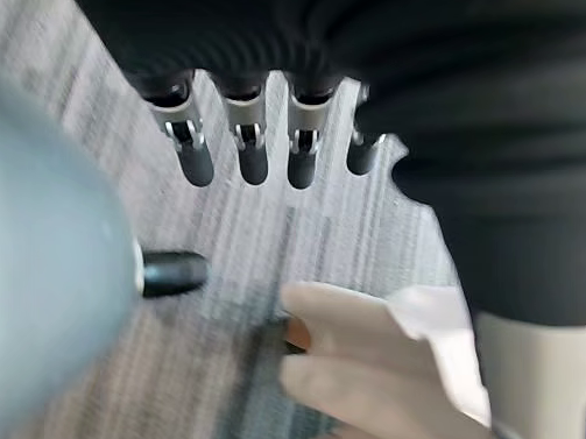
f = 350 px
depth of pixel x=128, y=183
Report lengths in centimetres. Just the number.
53.6

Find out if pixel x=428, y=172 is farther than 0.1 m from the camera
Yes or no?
no

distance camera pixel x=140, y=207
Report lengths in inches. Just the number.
21.1

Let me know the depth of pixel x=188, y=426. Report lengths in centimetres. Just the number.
51.5

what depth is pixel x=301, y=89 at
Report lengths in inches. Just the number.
5.0

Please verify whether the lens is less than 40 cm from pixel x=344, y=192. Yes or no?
no

